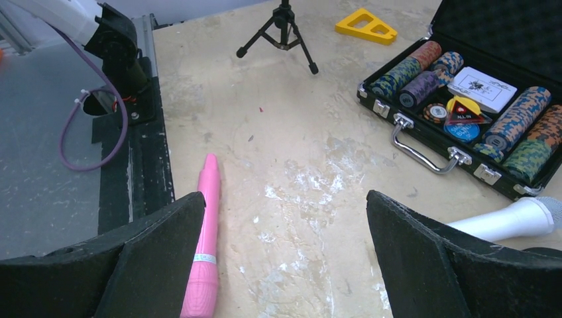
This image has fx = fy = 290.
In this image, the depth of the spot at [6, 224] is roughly 42.6 centimeters.
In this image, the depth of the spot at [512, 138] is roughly 40.6 centimeters.
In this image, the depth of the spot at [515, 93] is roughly 48.0 centimeters.
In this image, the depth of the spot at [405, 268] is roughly 10.0 centimeters.
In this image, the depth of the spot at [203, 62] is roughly 62.6 centimeters.
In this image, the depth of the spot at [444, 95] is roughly 49.5 centimeters.
